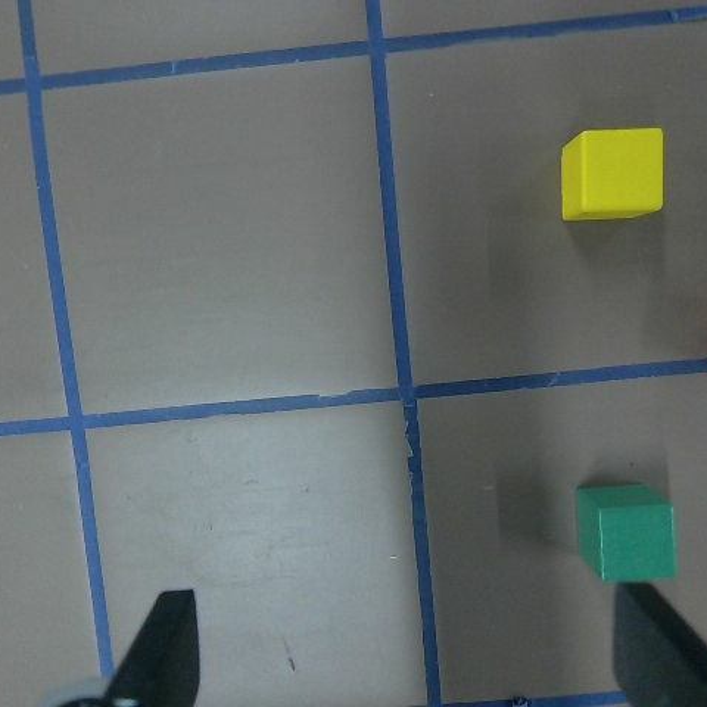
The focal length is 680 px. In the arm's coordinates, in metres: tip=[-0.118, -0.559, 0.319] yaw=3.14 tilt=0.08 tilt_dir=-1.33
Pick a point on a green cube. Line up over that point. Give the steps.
Green cube: pixel (626, 522)
Spot straight below the gripper: (377, 420)
Offset right in the picture ≈ 0.158 m
Offset up in the picture ≈ -0.063 m
Picture right, in the arm's axes = (cos(yaw), sin(yaw)) = (cos(3.14), sin(3.14)) = (-1.000, 0.002)
Picture up, in the arm's axes = (-sin(yaw), cos(yaw)) = (-0.002, -1.000)
Move = offset right × picture right + offset up × picture up = 0.158 × (-1.000, 0.002) + (-0.063) × (-0.002, -1.000) = (-0.158, 0.063) m
Target = tip + move = (-0.118, -0.559) + (-0.158, 0.063) = (-0.276, -0.496) m
Length of the move = √((-0.158)² + 0.063²) = 0.170 m
Already lined up (within 0.02 m)? 0.170 ≥ 0.02, so no
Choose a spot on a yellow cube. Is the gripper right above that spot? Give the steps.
Yellow cube: pixel (613, 168)
Spot straight below the gripper: (377, 420)
Offset right in the picture ≈ 0.147 m
Offset up in the picture ≈ 0.159 m
Picture right, in the arm's axes = (cos(yaw), sin(yaw)) = (cos(3.14), sin(3.14)) = (-1.000, 0.002)
Picture up, in the arm's axes = (-sin(yaw), cos(yaw)) = (-0.002, -1.000)
Move = offset right × picture right + offset up × picture up = 0.147 × (-1.000, 0.002) + 0.159 × (-0.002, -1.000) = (-0.147, -0.159) m
Target = tip + move = (-0.118, -0.559) + (-0.147, -0.159) = (-0.265, -0.718) m
Length of the move = √((-0.147)² + (-0.159)²) = 0.217 m
Lined up (within 0.02 m)? 0.217 ≥ 0.02, so no
